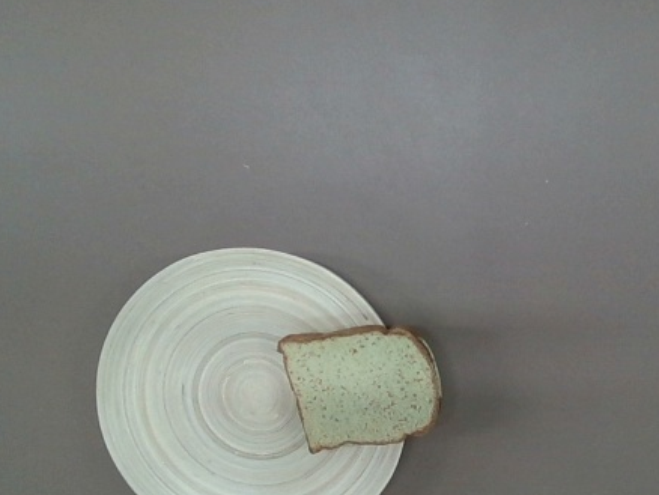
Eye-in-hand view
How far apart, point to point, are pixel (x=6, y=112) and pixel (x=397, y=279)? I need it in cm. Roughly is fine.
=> 41
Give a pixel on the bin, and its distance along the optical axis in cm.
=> not in frame
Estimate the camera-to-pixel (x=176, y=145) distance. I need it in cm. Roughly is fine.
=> 57
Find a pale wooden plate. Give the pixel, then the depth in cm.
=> (x=194, y=408), 59cm
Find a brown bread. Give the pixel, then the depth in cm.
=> (x=361, y=385), 52cm
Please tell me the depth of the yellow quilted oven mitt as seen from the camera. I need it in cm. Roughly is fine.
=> can't see any yellow quilted oven mitt
